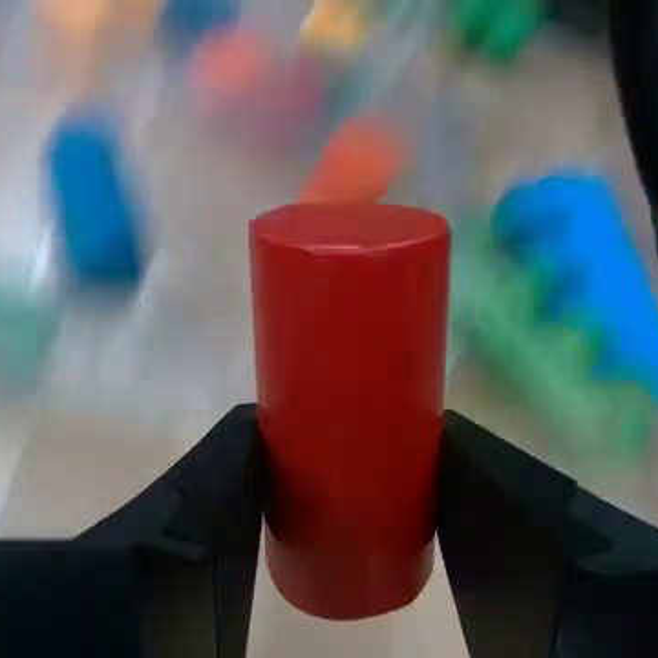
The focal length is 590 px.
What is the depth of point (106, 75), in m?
0.288
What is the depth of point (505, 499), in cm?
7.2
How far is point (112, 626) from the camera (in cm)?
3.7
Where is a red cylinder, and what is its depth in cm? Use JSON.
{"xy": [348, 395], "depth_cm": 8.0}
